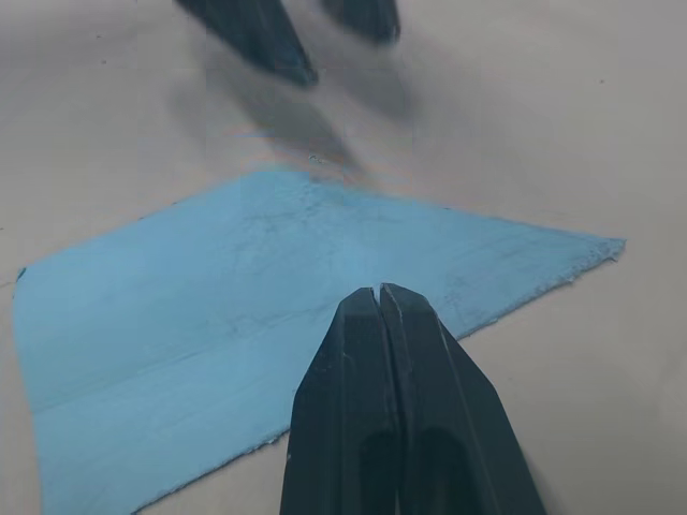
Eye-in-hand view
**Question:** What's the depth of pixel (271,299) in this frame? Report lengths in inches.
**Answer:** 4.2 in

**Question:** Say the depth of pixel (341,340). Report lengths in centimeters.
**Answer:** 7.1 cm

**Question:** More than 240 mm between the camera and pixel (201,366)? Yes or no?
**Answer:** no

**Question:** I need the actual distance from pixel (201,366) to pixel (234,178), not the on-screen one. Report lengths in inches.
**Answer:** 2.3 in

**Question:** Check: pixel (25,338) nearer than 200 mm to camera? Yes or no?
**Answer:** yes

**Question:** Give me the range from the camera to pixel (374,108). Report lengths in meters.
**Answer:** 0.146 m

